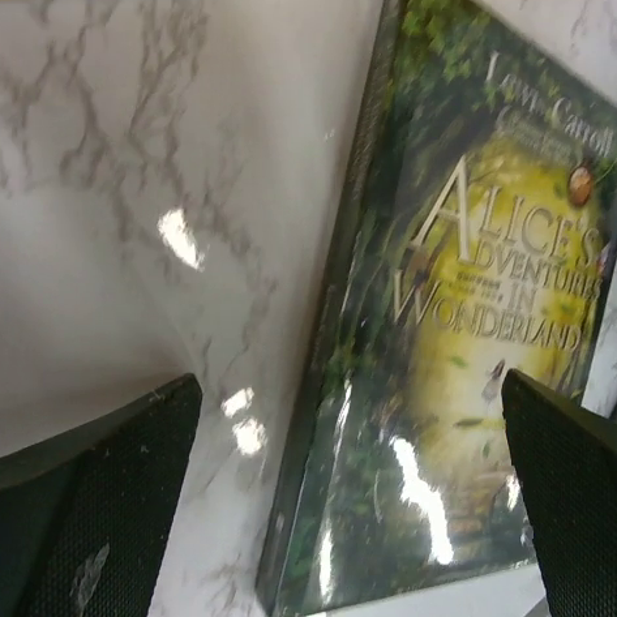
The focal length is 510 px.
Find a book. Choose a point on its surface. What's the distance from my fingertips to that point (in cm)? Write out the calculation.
Where the fingertips would meet: at (346, 370), depth ≈ 14.9 cm
Book: at (492, 174), depth ≈ 18.5 cm
Ahead = object depth − fingertip depth = 18.5 − 14.9 = 3.6 cm
Right of the fingertips ≈ 5.2 cm
Down from the fingertips ≈ -6.6 cm
Distance = √(ahead² + right² + down²) = √(3.6² + 5.2² + (-6.6)²) = 9.1 cm
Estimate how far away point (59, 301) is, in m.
0.129
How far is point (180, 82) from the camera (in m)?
0.136
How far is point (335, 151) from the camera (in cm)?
16.5
